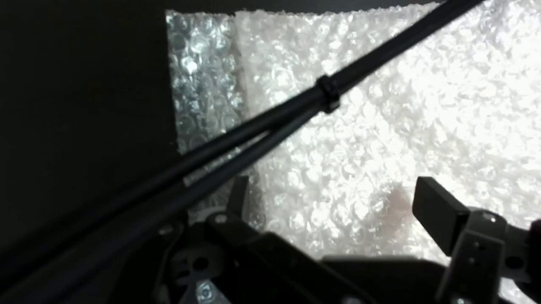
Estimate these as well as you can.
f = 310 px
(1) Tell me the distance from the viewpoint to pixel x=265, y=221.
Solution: Roughly 158 mm
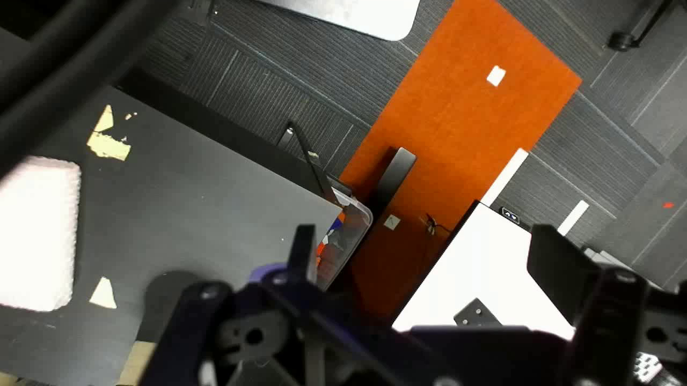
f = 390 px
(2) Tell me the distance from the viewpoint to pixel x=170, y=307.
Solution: Roughly 661 mm
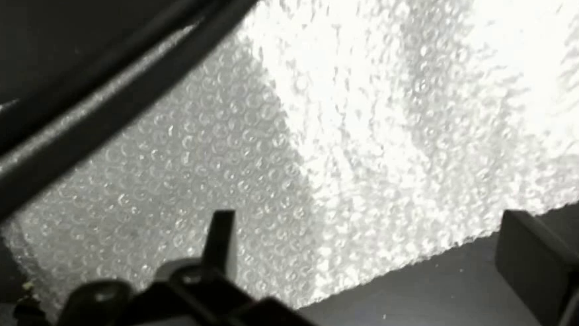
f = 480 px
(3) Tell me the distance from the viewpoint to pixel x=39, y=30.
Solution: Roughly 330 mm
